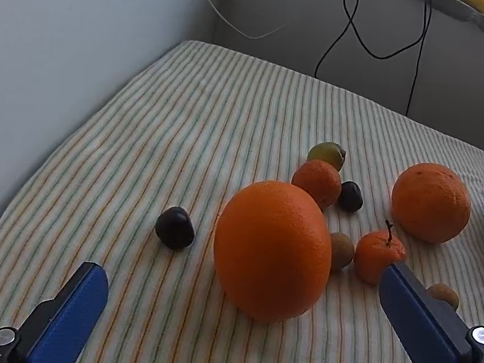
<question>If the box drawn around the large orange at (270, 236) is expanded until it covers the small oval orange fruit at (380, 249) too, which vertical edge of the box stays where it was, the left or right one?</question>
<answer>Left</answer>
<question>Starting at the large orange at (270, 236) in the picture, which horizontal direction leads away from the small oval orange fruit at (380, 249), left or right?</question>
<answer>Left</answer>
